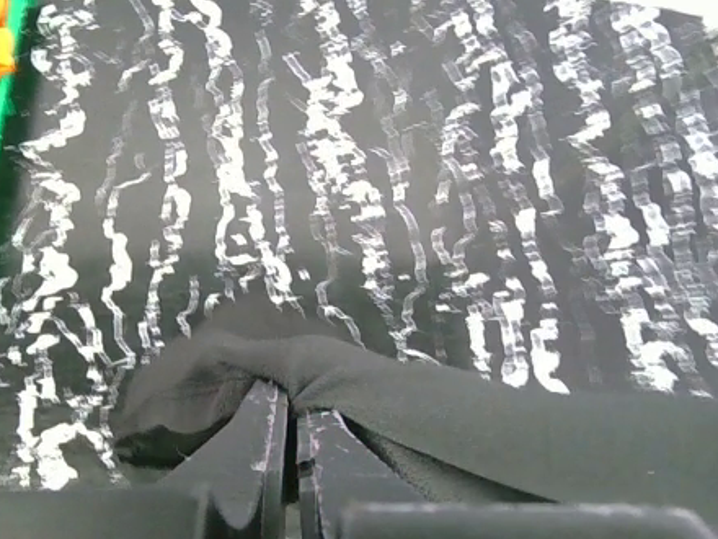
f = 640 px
* **the spot at pixel (439, 304) range from camera:** 640 mm.
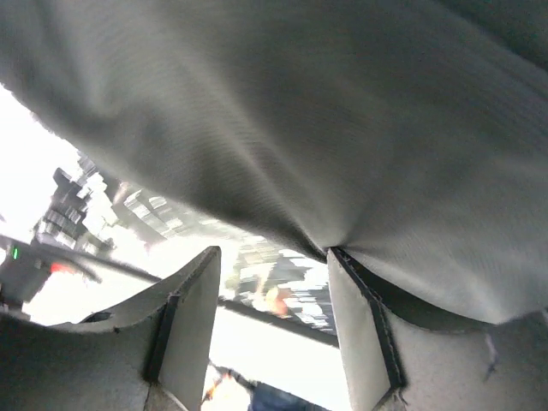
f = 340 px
* **the spot at pixel (342, 139) range from camera:** 99 mm.
